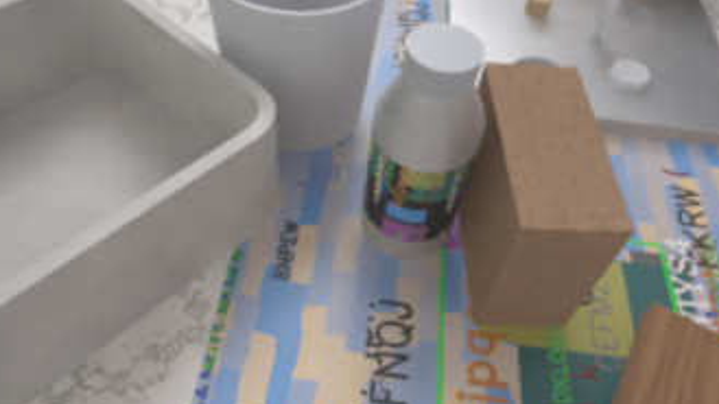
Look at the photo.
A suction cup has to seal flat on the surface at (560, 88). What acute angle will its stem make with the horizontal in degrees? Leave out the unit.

90

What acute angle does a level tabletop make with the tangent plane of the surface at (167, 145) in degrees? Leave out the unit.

0

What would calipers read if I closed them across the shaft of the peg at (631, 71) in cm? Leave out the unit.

2.3

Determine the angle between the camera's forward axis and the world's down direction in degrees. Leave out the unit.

39

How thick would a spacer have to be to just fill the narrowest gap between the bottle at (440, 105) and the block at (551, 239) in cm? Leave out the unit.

0.5

